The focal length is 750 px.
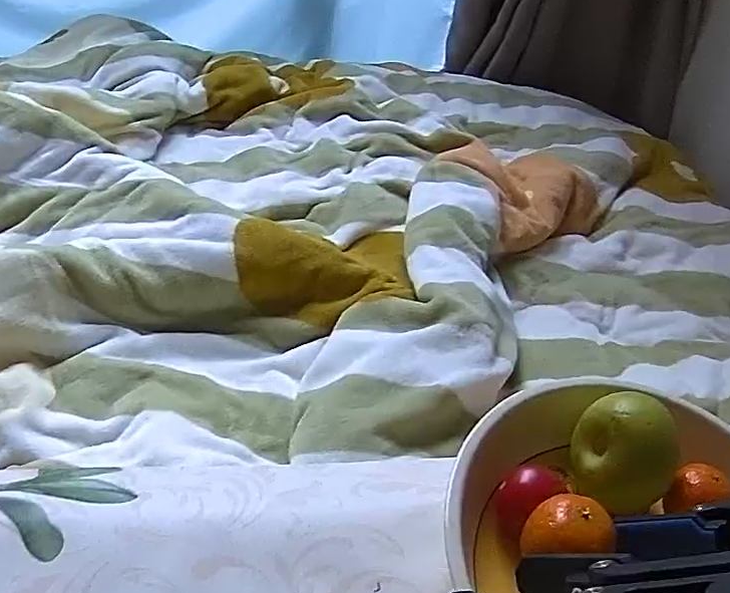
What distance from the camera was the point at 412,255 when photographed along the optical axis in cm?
70.4

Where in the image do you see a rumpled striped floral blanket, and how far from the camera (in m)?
(4, 255), 0.600 m

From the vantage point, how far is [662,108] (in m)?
1.365

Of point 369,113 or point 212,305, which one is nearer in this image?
point 212,305

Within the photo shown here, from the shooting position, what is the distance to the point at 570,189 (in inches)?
36.04

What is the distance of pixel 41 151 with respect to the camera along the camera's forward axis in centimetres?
75.1

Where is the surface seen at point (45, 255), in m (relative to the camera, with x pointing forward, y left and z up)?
(0.610, 0.274, 0.042)

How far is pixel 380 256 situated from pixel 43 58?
24.83 inches

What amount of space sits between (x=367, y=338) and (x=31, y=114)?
469 millimetres

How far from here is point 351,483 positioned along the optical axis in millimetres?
316

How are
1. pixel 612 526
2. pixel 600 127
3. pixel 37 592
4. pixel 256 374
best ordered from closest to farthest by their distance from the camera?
1. pixel 37 592
2. pixel 612 526
3. pixel 256 374
4. pixel 600 127

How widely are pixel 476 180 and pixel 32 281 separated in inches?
19.32

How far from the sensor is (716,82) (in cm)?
122.1

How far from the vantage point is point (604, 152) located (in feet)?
3.373

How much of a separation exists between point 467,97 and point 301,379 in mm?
735

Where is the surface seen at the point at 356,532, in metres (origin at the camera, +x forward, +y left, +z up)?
(0.289, 0.002, -0.093)

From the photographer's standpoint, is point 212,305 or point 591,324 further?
point 591,324

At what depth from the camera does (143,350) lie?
604 millimetres
